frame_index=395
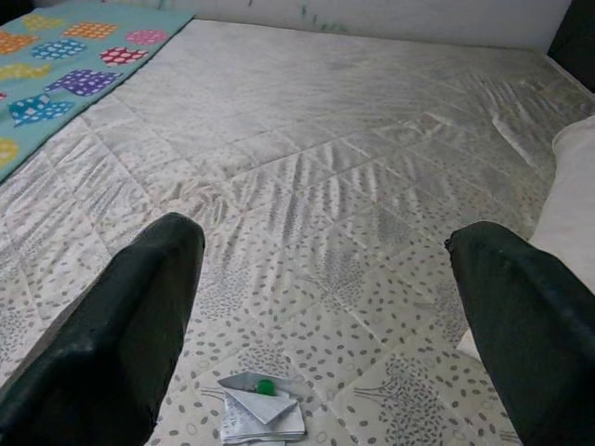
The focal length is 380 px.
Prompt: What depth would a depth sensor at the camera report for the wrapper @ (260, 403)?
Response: 37.0 centimetres.

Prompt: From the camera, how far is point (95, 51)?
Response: 103.5 centimetres.

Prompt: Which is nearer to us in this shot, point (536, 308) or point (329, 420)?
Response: Point (536, 308).

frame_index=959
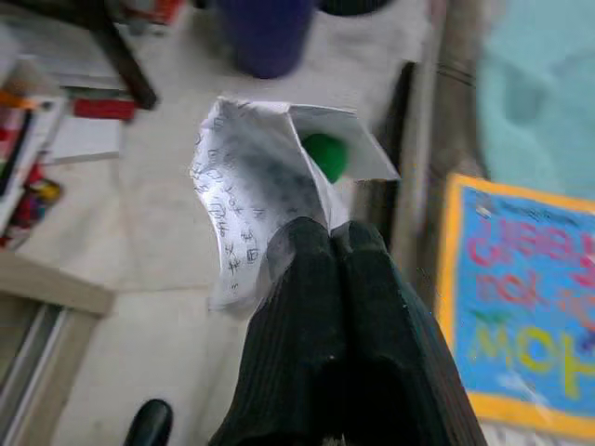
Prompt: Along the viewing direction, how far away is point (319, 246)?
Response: 7.6 centimetres.

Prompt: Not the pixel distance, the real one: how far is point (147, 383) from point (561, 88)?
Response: 76.5 centimetres.

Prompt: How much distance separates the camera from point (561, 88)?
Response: 38.0 centimetres.

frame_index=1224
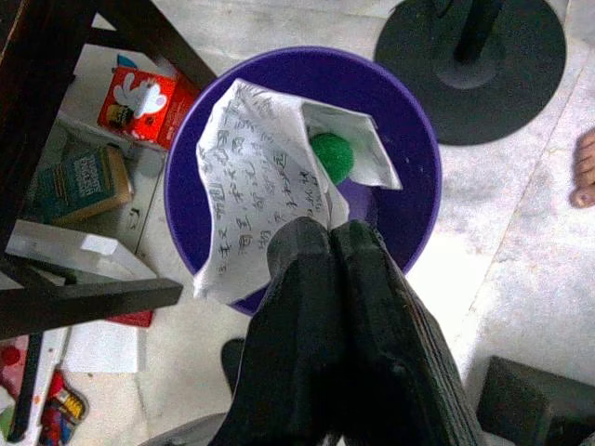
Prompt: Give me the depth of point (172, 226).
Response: 38.9 centimetres.

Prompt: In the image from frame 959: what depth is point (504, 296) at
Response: 29.6 centimetres.

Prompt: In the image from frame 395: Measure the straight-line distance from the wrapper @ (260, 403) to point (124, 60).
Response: 97.3 centimetres.

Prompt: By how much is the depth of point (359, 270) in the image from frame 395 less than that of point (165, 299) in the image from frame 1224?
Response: 12.5 centimetres.

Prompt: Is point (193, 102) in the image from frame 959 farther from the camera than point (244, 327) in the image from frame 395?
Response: Yes.

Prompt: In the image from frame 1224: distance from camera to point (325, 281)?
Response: 6.8 centimetres.

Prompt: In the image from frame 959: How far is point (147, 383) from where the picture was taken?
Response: 70.2 centimetres.

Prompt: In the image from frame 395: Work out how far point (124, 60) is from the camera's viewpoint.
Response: 100.7 centimetres.

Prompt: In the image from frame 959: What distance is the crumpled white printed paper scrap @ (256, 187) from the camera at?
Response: 12.7 centimetres.

